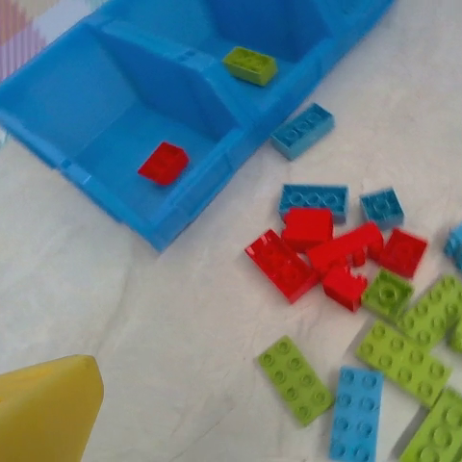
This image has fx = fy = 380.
(1) If a depth map placed the lime green brick at <251, 66> at the distance where the green lego at <444, 438> really is, would the mapped distance for the lime green brick at <251, 66> be too low or too high?
Solution: too low
(2) To slide the lime green brick at <251, 66> away from the blue brick at <359, 392>, which way should I push it, right or left, from the camera's view?
Solution: left
(3) If you set aside whichever of the green lego at <444, 438> and the lime green brick at <251, 66> is farther from the camera, is the green lego at <444, 438> what remains?
Solution: yes
(4) If I poke the left side of the green lego at <444, 438>, as seen in the image, does it move closer to the blue brick at <359, 392>?
Solution: no
